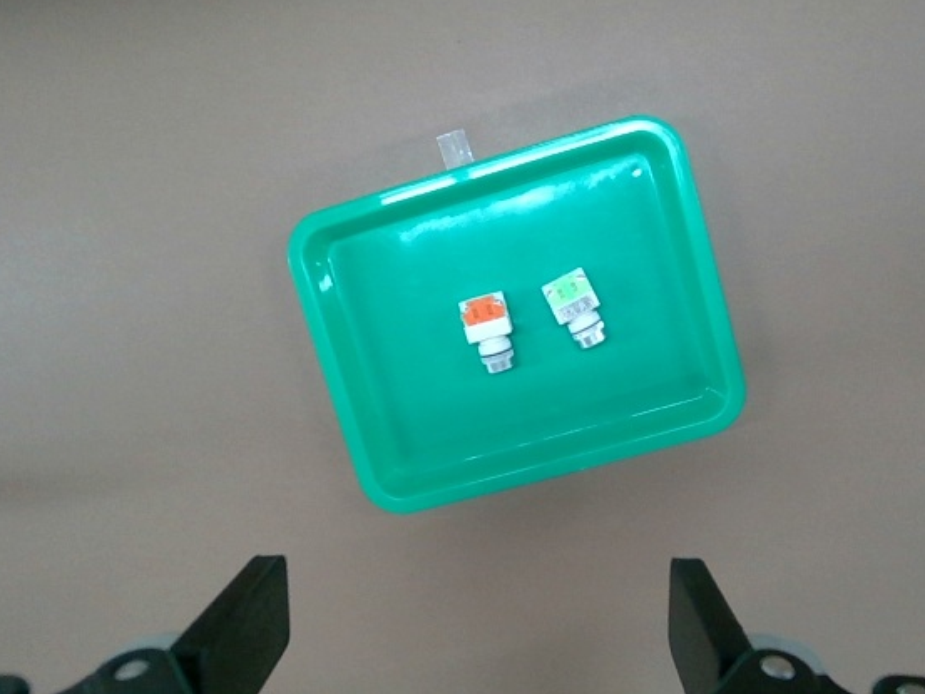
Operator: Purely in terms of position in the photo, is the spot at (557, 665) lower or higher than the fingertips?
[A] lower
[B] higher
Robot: A
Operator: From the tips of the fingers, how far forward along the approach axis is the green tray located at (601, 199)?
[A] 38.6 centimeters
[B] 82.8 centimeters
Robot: A
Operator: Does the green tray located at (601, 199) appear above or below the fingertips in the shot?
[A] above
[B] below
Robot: A
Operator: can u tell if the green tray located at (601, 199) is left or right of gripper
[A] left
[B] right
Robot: B
